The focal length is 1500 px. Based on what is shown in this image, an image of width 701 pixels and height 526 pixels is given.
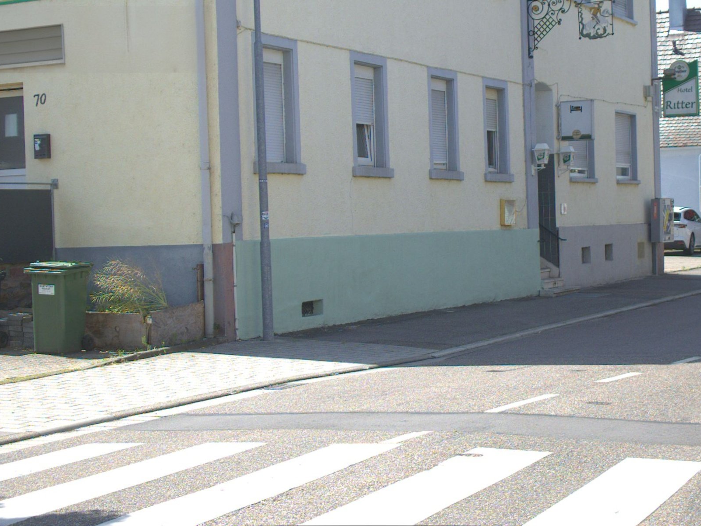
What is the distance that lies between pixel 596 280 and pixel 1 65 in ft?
48.0

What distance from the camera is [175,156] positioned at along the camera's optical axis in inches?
745

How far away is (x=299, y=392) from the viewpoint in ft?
46.8

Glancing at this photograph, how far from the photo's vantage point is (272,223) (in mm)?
19347

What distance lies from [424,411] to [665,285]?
20.2 metres

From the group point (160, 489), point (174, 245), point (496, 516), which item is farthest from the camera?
point (174, 245)

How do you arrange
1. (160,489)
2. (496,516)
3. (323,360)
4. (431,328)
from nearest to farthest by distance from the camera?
1. (496,516)
2. (160,489)
3. (323,360)
4. (431,328)

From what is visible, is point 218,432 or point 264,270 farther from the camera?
point 264,270

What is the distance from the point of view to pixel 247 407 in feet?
43.0

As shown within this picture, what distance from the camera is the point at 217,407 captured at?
43.3 ft

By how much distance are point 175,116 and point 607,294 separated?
12.3 m

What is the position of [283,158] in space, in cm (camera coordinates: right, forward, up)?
(-90, 2000, 139)

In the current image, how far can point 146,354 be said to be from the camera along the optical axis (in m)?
17.0

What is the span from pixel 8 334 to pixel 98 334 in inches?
43.2

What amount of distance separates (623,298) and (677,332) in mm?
7703

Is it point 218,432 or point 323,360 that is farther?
point 323,360

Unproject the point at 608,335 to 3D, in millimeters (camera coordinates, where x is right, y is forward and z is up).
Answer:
(3362, 19554, -940)

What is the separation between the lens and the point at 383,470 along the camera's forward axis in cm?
897

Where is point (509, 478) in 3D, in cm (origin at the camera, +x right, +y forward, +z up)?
(93, 876, -125)

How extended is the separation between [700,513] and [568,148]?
22.2 meters

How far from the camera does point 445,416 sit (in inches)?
458

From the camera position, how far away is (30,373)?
16.0 metres

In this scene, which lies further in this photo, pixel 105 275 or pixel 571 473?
pixel 105 275
